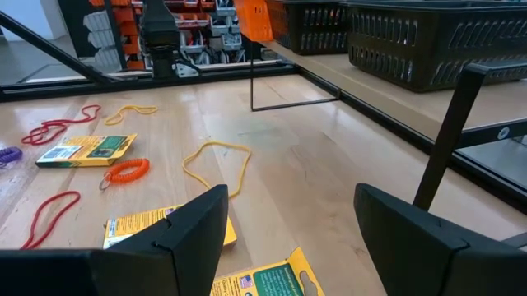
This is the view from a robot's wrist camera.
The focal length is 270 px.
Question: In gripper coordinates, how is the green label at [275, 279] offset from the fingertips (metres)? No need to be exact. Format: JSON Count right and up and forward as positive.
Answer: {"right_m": 0.00, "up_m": -0.12, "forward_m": 0.07}

